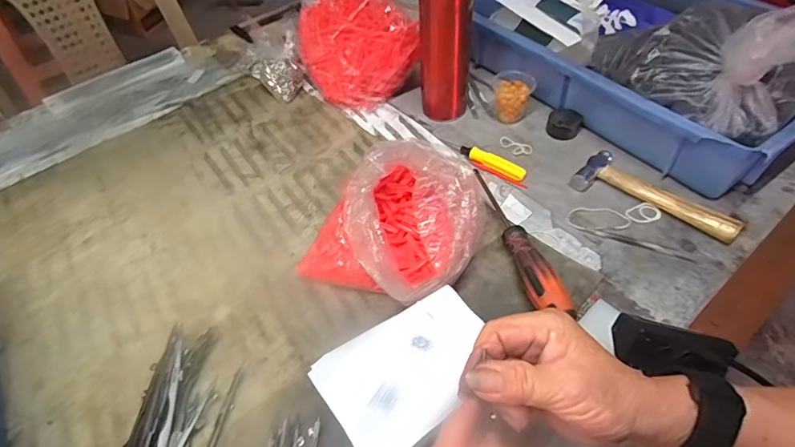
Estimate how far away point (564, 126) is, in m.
0.542
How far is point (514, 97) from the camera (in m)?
0.551
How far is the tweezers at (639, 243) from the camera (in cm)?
44.9
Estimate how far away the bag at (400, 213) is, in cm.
42.5
